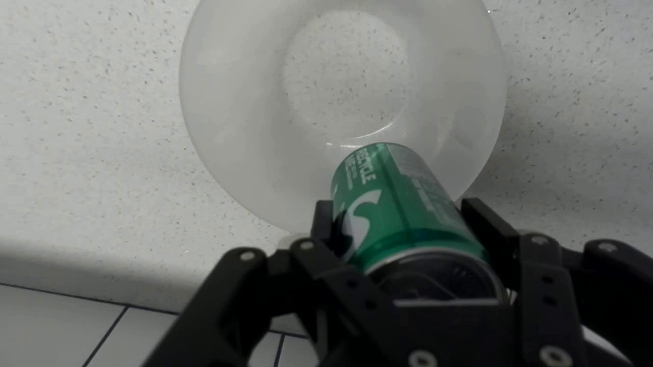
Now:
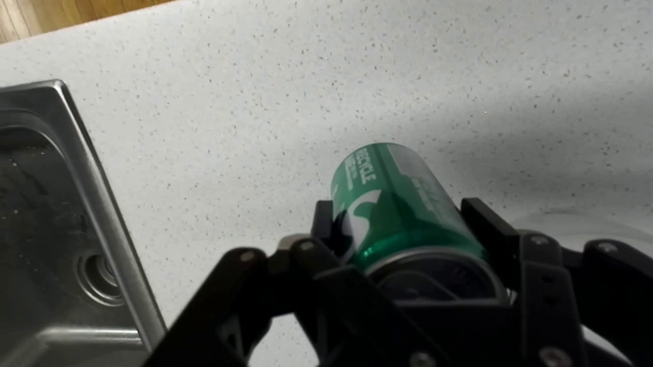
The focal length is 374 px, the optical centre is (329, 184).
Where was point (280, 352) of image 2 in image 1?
[57, 124]
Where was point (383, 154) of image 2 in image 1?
moved
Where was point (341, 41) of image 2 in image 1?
out of view
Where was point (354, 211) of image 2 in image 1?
moved
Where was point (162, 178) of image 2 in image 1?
out of view
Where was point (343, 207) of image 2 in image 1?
moved
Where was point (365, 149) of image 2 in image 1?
moved
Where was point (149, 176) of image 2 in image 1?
out of view
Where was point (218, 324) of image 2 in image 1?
on the gripper
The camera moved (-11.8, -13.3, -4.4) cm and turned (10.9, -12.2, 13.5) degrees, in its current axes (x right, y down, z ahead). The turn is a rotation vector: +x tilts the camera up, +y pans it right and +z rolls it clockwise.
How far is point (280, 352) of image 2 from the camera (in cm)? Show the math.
Match in image 1: (57, 124)
Lens distortion: small
Without the rotation = (57, 124) rotated by (-10.9, 12.2, -13.5) degrees = (165, 247)
Parallax in x = 165 - 280 = -115 px
Pixels from centre = 165 - 329 = -164 px
Depth = (focal length * move right - pixels from centre * move ahead) / parallax = (374 * (-11.8) - (-164) * (-4.4)) / (-115) = (-4413.2 - 721.6) / (-115) = -5134.8 / (-115) = 44.7 cm
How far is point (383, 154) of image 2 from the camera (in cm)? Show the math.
Match in image 1: it moved, so can't triangulate
Depth: about 18.2 cm
